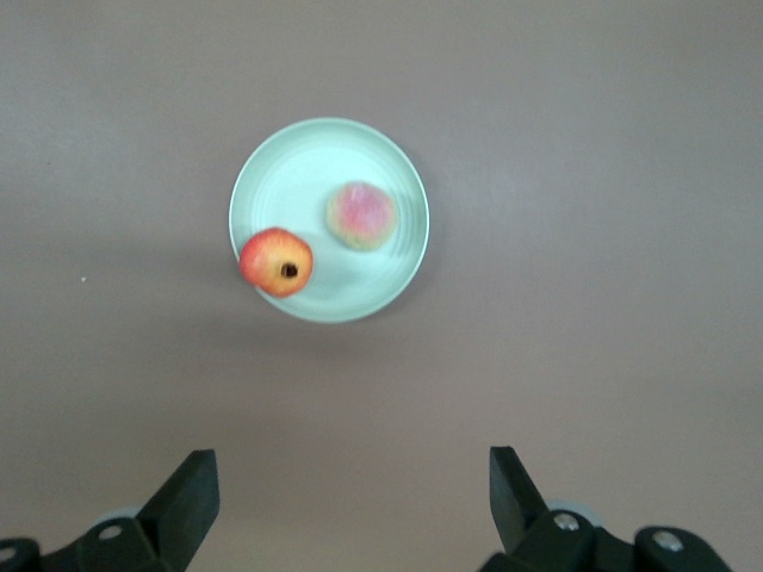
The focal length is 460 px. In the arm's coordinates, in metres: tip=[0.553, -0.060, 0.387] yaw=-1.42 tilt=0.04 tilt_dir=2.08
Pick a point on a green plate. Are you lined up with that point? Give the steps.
Green plate: at (287, 181)
Spot straight below the gripper: (385, 296)
Gap right in the picture ≈ -0.109 m
Gap up in the picture ≈ 0.133 m
Picture right, in the arm's axes = (cos(yaw), sin(yaw)) = (cos(-1.42), sin(-1.42)) = (0.150, -0.989)
Picture up, in the arm's axes = (-sin(yaw), cos(yaw)) = (0.989, 0.150)
Move = gap right · picture right + gap up · picture up = -0.109 · (0.150, -0.989) + 0.133 · (0.989, 0.150) = (0.115, 0.128) m
Goal = tip + move = (0.553, -0.060) + (0.115, 0.128) = (0.668, 0.068) m
Distance to move = √(0.115² + 0.128²) = 0.172 m
Lined up (within 0.02 m)? 0.172 ≥ 0.02, so no
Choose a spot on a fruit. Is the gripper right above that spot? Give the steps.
Fruit: at (277, 259)
Spot straight below the gripper: (385, 296)
Gap right in the picture ≈ -0.108 m
Gap up in the picture ≈ 0.050 m
Picture right, in the arm's axes = (cos(yaw), sin(yaw)) = (cos(-1.42), sin(-1.42)) = (0.150, -0.989)
Picture up, in the arm's axes = (-sin(yaw), cos(yaw)) = (0.989, 0.150)
Move = gap right · picture right + gap up · picture up = -0.108 · (0.150, -0.989) + 0.050 · (0.989, 0.150) = (0.033, 0.114) m
Goal = tip + move = (0.553, -0.060) + (0.033, 0.114) = (0.586, 0.054) m
Distance to move = √(0.033² + 0.114²) = 0.119 m
Lined up (within 0.02 m)? 0.119 ≥ 0.02, so no
